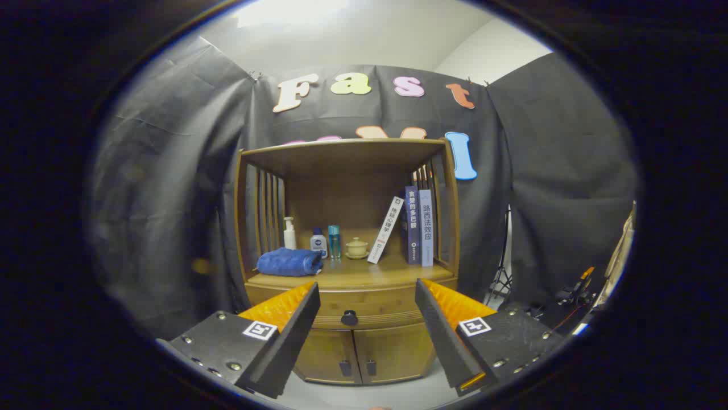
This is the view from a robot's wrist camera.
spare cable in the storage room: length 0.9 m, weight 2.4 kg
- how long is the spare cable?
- 0.9 m
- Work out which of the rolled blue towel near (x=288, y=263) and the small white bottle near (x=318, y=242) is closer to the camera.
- The rolled blue towel.
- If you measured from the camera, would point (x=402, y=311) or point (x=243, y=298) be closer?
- Point (x=402, y=311).
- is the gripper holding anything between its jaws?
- no, there's nothing between the jaws.
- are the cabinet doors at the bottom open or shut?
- the cabinet doors are shut.
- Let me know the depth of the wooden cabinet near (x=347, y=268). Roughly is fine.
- Approximately 540 mm.
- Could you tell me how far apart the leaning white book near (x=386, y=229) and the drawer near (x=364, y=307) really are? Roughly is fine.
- Approximately 283 mm.
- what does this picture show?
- a gripper's two jaws point toward a wooden cabinet holding a blue cloth, some bottles, a small lidded pot and a few books, with colourful letters on the dark backdrop behind it.
